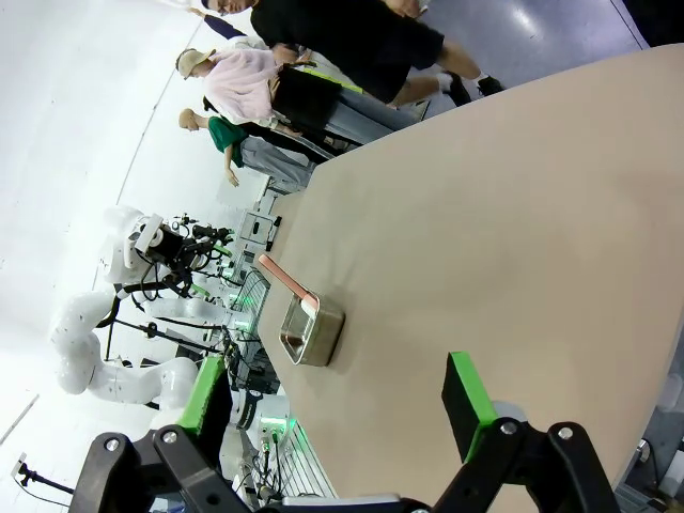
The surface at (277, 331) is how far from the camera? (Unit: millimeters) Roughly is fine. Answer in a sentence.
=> The range from the camera to the surface at (277, 331) is 1031 millimeters.
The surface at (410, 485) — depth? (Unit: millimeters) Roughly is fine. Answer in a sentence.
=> The surface at (410, 485) is at a depth of 371 millimeters.
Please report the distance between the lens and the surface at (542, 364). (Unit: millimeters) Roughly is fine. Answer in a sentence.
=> Looking through the camera, the surface at (542, 364) is about 289 millimeters away.
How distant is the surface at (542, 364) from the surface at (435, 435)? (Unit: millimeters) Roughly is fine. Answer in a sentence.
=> The direct distance between the surface at (435, 435) and the surface at (542, 364) works out to 143 millimeters.
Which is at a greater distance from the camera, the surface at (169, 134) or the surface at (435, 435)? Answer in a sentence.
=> Ranking the surface at (169, 134) and the surface at (435, 435) by depth, the farther comes out as the surface at (169, 134).
